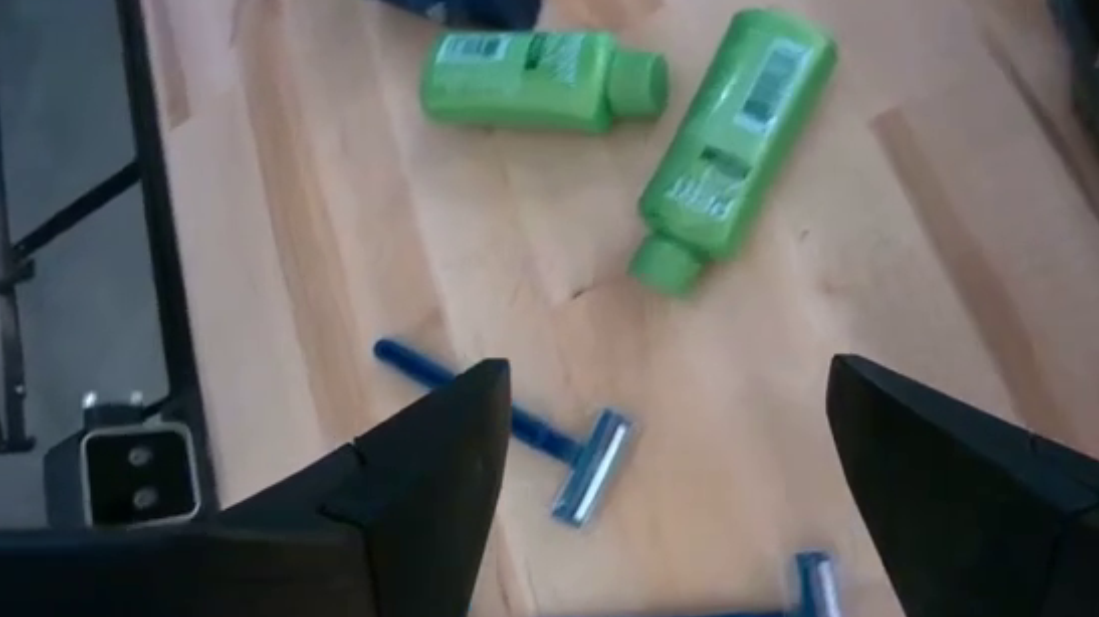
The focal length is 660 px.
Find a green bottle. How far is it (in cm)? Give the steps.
Pixel: (774, 61)
Edges: (657, 290), (796, 18)
Size in the image = √((796 - 657)² + (290 - 18)²) = 305 px
Physical size ≈ 9.8 cm
Distance = focal length · physical size / size in the image = 660 · 9.8 / 305 = 21.2 cm
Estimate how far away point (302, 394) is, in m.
0.290
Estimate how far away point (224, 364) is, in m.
0.310
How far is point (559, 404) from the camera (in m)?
0.245
